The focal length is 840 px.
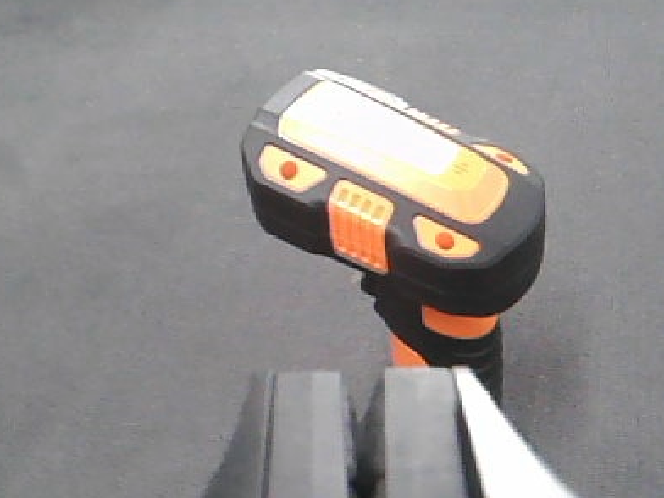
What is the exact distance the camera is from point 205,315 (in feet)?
1.585

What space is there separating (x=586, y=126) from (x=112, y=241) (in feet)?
1.093

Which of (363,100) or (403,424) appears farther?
(363,100)

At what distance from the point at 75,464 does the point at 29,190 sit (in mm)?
265

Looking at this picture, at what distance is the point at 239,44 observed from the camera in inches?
30.00

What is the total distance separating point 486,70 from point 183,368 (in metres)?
0.360

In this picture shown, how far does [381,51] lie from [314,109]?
1.459ft

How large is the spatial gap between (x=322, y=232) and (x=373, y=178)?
0.080ft

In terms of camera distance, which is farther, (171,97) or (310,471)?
(171,97)

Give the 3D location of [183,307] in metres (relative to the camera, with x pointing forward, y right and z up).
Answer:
(0.491, -0.085, -0.034)

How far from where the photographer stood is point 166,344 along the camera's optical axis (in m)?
0.469

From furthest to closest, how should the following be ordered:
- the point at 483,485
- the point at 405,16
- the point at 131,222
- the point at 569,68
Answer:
the point at 405,16, the point at 569,68, the point at 131,222, the point at 483,485

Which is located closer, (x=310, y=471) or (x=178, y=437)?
(x=310, y=471)

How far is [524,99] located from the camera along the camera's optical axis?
0.625m

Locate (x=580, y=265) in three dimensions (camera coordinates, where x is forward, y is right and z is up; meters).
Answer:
(0.476, 0.141, -0.009)

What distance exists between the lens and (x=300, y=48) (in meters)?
0.740

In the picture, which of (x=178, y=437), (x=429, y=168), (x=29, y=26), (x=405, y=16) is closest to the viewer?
(x=429, y=168)

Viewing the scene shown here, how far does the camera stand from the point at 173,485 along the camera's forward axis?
15.56 inches

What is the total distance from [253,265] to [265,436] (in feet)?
1.352

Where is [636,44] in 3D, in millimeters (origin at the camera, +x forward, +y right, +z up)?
(665, 245, 165)

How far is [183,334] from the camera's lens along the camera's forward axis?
1.552 feet

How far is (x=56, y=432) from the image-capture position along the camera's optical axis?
1.412ft

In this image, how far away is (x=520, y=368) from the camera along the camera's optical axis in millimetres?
423
